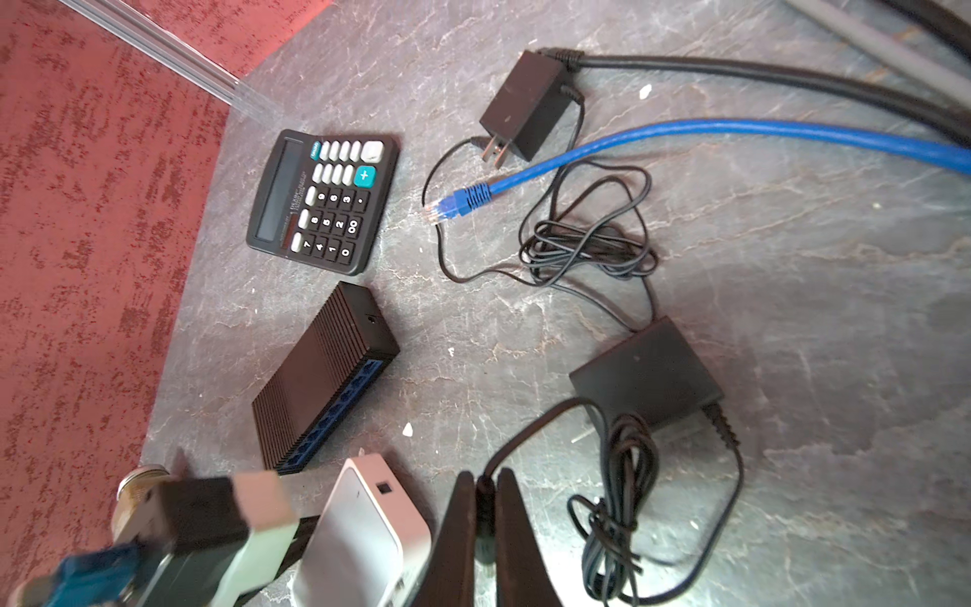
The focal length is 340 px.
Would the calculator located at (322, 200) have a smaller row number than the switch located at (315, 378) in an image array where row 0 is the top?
Yes.
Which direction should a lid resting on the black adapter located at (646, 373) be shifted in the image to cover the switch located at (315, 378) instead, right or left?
Left.
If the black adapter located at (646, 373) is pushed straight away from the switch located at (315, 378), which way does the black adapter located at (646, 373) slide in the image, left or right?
Right.
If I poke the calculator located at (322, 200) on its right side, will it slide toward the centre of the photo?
No.
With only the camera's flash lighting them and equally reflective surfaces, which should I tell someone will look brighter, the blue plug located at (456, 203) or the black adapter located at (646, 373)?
The black adapter.
